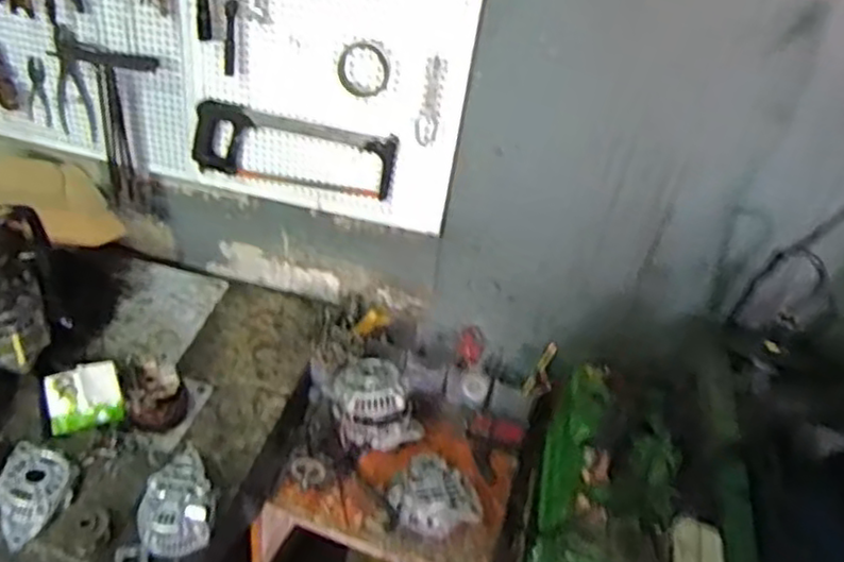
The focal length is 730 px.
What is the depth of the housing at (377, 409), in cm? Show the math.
Edge pixels: (377, 357), (377, 450)
Actual size ≈ 17.5 cm
Apparent size = 450 − 357 = 93 px
Distance = focal length × actual size / apparent size = 730 × 17.5 / 93 = 137.4 cm
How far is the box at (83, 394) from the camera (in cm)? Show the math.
Edge pixels: (43, 407), (121, 388)
Actual size ≈ 14.3 cm
Apparent size = √((121 − 43)² + (407 − 388)²) = 80 px
Distance = focal length × actual size / apparent size = 730 × 14.3 / 80 = 130.5 cm
